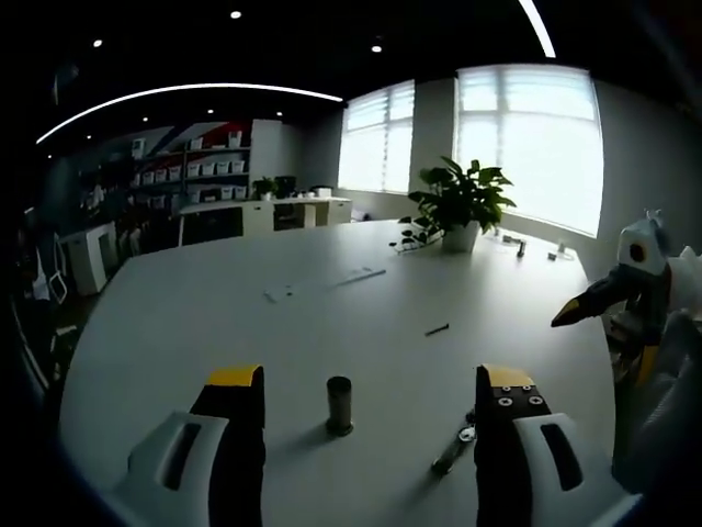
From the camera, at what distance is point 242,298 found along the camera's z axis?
0.398 metres

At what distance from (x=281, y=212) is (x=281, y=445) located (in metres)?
4.395

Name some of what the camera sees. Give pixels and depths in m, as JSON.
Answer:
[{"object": "bare pin", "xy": [437, 329], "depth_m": 0.348}]

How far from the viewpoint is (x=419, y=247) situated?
2.765ft

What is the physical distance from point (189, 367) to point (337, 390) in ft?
0.702

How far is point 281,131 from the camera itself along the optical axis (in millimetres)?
4614

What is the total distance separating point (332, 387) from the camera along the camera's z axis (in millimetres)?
160

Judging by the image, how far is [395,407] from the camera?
0.211 m

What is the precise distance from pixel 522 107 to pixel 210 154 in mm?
5497

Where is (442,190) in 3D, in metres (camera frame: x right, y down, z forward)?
(0.289, -0.294, 0.812)

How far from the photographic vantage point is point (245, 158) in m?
4.276

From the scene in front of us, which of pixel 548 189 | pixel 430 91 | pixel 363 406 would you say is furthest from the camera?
pixel 430 91

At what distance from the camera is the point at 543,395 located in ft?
0.653

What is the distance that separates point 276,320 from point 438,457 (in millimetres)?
299

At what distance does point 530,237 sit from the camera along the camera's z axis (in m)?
1.503

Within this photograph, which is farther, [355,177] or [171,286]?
[355,177]

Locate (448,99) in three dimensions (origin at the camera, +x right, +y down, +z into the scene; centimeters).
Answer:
(101.7, -209.2, 219.3)

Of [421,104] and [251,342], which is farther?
[421,104]
